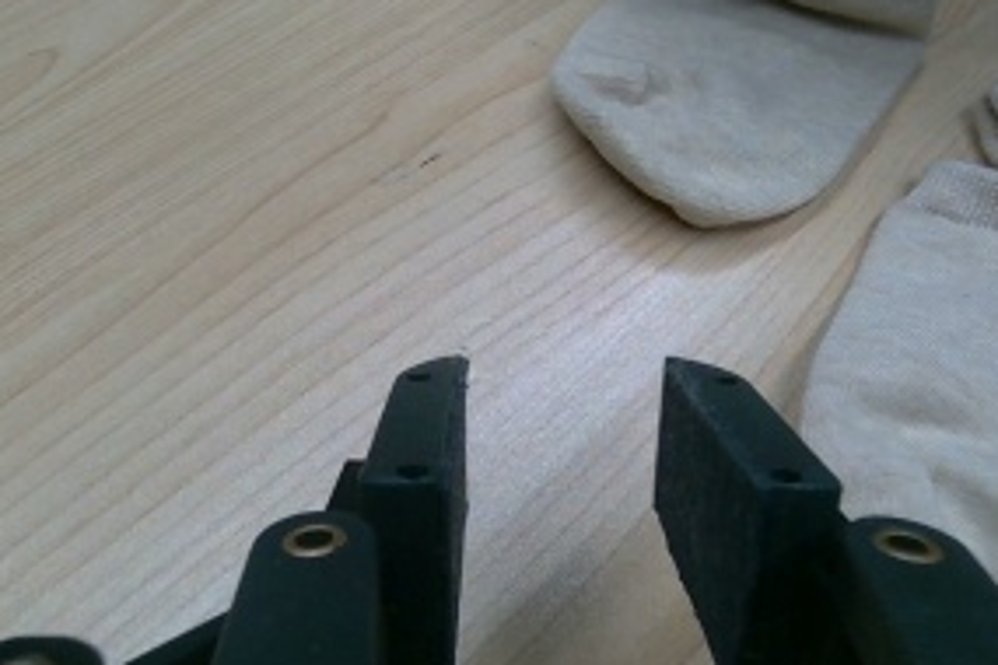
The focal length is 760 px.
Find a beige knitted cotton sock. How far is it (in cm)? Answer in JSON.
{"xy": [723, 85], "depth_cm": 19.6}
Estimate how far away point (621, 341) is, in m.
0.157
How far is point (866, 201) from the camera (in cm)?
17.4
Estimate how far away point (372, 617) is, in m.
0.061
